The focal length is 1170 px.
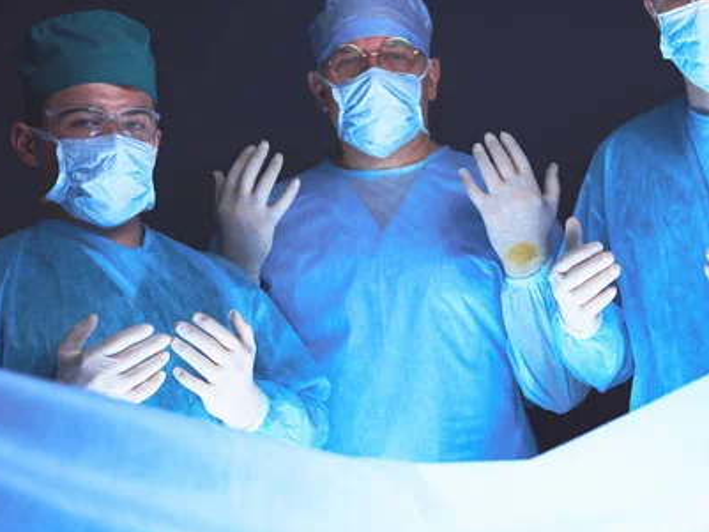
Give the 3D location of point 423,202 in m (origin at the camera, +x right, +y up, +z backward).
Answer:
(0.14, 0.13, -2.35)

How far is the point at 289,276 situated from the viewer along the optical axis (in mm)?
2334

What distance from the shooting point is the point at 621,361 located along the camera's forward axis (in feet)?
7.04

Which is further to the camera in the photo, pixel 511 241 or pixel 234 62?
pixel 234 62

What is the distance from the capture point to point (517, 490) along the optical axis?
1400mm

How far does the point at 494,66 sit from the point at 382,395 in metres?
1.08

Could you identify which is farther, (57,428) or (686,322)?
(686,322)

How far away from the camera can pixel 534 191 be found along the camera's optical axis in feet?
7.20

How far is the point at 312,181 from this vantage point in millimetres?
2464

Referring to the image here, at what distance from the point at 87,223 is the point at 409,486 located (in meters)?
0.99

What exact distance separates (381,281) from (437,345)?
16 centimetres

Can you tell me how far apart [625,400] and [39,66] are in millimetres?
1544

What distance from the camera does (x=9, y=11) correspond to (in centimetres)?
300

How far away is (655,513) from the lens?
1384 mm

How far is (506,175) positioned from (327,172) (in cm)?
43

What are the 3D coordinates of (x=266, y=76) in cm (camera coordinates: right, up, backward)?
(-22, 48, -299)

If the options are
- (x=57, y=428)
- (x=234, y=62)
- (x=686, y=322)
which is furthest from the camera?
(x=234, y=62)

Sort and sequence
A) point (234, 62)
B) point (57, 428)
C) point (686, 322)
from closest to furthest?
point (57, 428) < point (686, 322) < point (234, 62)

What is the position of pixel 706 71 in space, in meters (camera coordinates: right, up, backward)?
(0.62, 0.34, -2.03)

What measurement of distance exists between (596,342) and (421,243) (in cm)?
41

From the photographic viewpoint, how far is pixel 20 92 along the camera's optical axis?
2997mm

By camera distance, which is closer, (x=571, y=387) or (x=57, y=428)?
(x=57, y=428)

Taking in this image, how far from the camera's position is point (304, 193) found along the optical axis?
2438mm
